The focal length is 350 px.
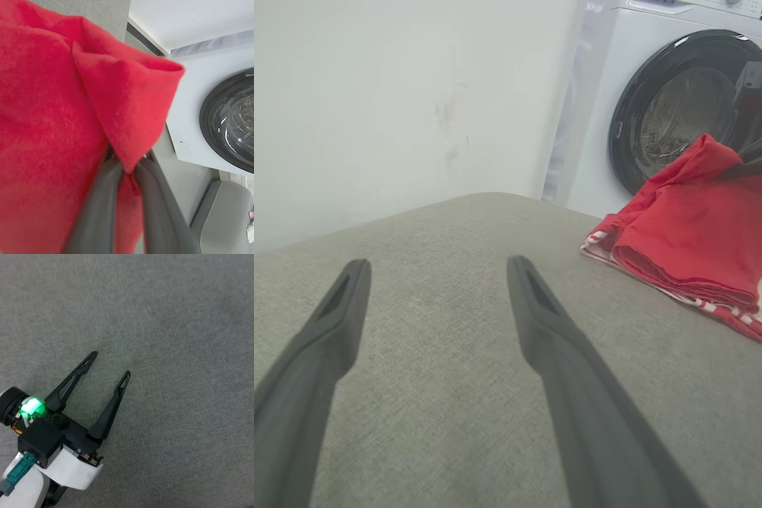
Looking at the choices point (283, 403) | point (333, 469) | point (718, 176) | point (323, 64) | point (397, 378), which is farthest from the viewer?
point (323, 64)

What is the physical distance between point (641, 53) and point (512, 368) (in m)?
1.022

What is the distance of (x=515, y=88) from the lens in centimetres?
84.5

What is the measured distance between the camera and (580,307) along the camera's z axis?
0.994 feet

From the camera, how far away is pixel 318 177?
1.640ft

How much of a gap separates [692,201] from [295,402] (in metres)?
0.392

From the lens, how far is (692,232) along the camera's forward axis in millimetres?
369

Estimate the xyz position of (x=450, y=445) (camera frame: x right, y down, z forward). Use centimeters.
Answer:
(-2.8, 9.3, 16.7)

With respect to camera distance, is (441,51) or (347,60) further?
(441,51)

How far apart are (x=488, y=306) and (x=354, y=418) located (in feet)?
0.433

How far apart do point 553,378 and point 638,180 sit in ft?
3.539

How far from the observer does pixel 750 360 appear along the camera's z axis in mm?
302

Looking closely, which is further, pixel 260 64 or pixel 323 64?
pixel 323 64

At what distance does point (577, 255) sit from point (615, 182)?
755 mm

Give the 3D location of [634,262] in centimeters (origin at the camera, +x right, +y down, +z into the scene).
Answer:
(13.2, 0.8, 38.6)

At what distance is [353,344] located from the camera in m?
0.082

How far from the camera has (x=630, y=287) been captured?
360 millimetres

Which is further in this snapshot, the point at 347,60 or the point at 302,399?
the point at 347,60

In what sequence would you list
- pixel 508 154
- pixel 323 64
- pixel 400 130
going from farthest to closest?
1. pixel 508 154
2. pixel 400 130
3. pixel 323 64

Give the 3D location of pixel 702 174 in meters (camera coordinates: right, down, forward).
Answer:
(0.190, -0.079, 0.364)

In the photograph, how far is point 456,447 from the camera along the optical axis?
167 mm

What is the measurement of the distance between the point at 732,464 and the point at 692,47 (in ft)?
3.445

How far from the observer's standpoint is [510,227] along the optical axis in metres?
0.450
